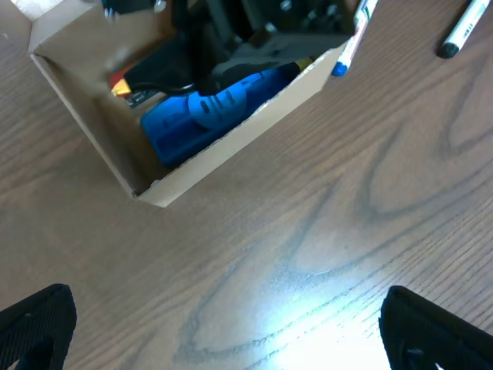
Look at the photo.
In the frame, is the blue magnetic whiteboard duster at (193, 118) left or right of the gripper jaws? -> left
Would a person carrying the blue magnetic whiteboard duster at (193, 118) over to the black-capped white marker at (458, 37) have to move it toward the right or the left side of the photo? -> right
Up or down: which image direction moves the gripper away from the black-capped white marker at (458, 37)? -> down
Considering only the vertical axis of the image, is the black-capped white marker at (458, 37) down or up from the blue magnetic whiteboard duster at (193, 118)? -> up
